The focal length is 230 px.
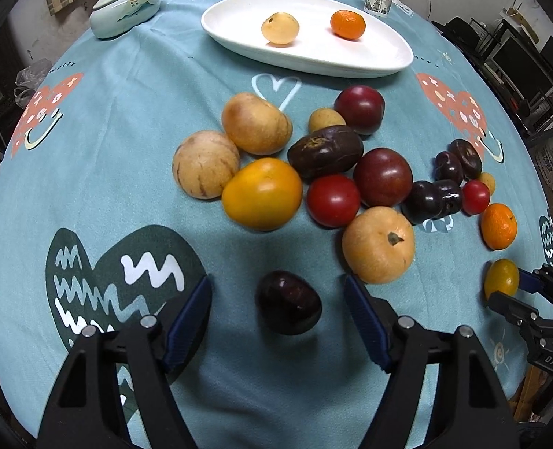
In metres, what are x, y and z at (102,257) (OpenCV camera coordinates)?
(-0.110, 0.022, 0.110)

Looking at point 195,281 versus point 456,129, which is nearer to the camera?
point 195,281

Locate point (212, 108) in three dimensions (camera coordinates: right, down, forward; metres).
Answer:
(-0.049, -0.088, 0.150)

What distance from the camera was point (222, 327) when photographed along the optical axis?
110 mm

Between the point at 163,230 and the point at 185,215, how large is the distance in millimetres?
16

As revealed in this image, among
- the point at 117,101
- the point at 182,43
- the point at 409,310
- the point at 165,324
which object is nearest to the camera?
the point at 165,324

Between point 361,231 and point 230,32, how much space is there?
25.4 cm

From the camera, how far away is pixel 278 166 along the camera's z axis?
11.0cm

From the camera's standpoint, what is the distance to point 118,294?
0.104 m

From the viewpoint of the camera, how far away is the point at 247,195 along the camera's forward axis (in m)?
0.107

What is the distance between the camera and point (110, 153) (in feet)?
0.438

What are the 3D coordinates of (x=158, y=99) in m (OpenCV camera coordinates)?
(-0.102, -0.107, 0.152)

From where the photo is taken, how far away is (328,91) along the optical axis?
0.553ft

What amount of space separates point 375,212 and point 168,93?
0.606 feet

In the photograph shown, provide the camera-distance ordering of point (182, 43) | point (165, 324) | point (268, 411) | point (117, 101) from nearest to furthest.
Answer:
point (165, 324)
point (268, 411)
point (117, 101)
point (182, 43)

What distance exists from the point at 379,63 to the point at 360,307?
25.3 cm

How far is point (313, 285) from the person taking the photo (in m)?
0.122

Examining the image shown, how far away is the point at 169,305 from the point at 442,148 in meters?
0.252

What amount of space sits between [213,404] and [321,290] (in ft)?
0.308

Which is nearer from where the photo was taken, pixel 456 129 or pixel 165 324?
pixel 165 324

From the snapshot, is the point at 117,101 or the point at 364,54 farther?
the point at 364,54

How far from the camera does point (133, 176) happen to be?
0.427 feet

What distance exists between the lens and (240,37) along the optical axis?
0.184 metres
